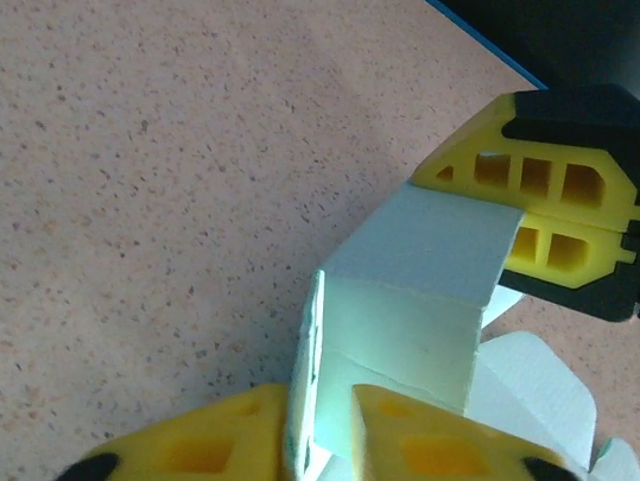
Input: closer one? the surface at (259, 71) / the surface at (508, 78)
Output: The surface at (259, 71).
Input: closer one? the surface at (143, 272) / the surface at (143, 25)
Output: The surface at (143, 272).
Input: the depth at the surface at (293, 340)? [centimetres]
Output: 21.4 centimetres.
Input: What's the camera depth reading for the surface at (540, 476)? [centimetres]
Output: 5.9 centimetres.
Input: Find the depth of the surface at (403, 412). [centimetres]
Output: 7.8 centimetres.
